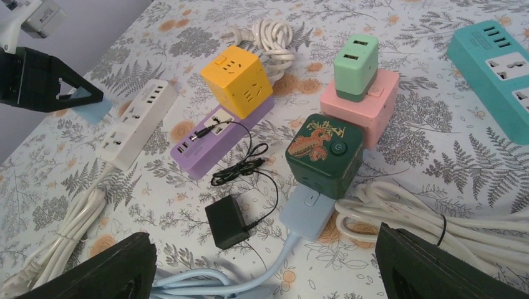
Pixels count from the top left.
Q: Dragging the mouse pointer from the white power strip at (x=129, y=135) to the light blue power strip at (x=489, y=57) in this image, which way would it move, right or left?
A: right
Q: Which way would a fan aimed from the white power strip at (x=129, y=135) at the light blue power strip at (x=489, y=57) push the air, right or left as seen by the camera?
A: right
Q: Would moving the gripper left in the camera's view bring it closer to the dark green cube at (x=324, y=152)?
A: no
